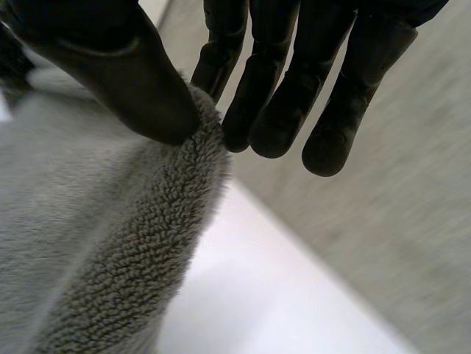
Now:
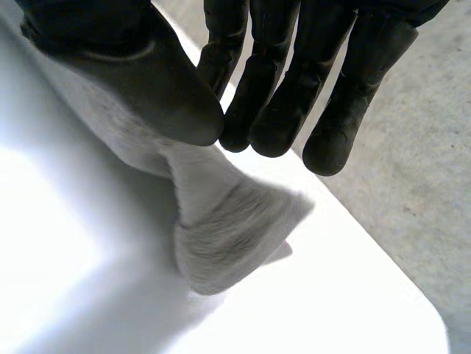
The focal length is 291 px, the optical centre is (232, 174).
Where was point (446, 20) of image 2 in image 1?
[431, 91]
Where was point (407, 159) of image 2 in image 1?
[415, 237]
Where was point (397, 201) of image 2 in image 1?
[413, 286]
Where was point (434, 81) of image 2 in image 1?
[431, 152]
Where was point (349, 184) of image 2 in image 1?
[354, 267]
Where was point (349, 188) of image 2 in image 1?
[354, 271]
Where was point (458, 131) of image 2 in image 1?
[469, 205]
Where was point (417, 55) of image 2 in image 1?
[408, 126]
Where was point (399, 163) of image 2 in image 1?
[407, 242]
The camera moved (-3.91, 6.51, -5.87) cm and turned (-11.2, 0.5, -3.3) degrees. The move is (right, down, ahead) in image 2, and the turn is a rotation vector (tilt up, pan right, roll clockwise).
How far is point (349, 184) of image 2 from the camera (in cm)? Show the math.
Match in image 1: (354, 267)
Lens distortion: small
Without the rotation = (354, 267) rotated by (11.2, -0.5, 3.3) degrees = (342, 213)
Shift in y = 213 - 184 = 29 px
Pixels from centre = 213 - 174 = 39 px
Depth = (focal length * move down - pixels from centre * move ahead) / shift = (291 * 6.51 - 39 * (-5.87)) / 29 = (1894.41 - (-228.93)) / 29 = 2123.34 / 29 = 73.2 cm
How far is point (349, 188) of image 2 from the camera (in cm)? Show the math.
Match in image 1: (354, 271)
Lens distortion: small
Without the rotation = (354, 271) rotated by (11.2, -0.5, 3.3) degrees = (342, 217)
Shift in y = 217 - 188 = 29 px
Pixels from centre = 217 - 174 = 43 px
Depth = (focal length * move down - pixels from centre * move ahead) / shift = (291 * 6.51 - 43 * (-5.87)) / 29 = (1894.41 - (-252.41)) / 29 = 2146.82 / 29 = 74.0 cm
